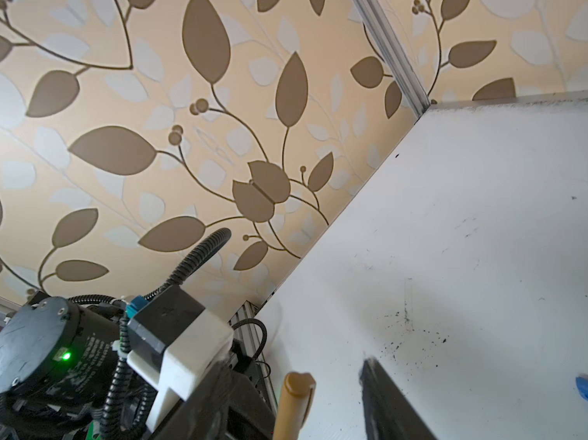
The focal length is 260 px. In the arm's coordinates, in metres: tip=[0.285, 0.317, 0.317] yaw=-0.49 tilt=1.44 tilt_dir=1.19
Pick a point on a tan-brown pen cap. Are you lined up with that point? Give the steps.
Tan-brown pen cap: pixel (296, 398)
Where the gripper would land, going straight down: below the image
Gap right in the image ≈ -0.013 m
Gap up in the image ≈ 0.002 m
Image right, in the arm's axes = (cos(yaw), sin(yaw)) = (cos(-0.49), sin(-0.49)) = (0.882, -0.471)
Image up, in the arm's axes = (-sin(yaw), cos(yaw)) = (0.471, 0.882)
Move = gap right * image right + gap up * image up = -0.013 * (0.882, -0.471) + 0.002 * (0.471, 0.882) = (-0.011, 0.008) m
Target = tip + move = (0.285, 0.317) + (-0.011, 0.008) = (0.274, 0.325) m
Length of the move = sqrt((-0.011)^2 + 0.008^2) = 0.014 m
Lined up (within 0.02 m)? 0.014 < 0.02, so yes
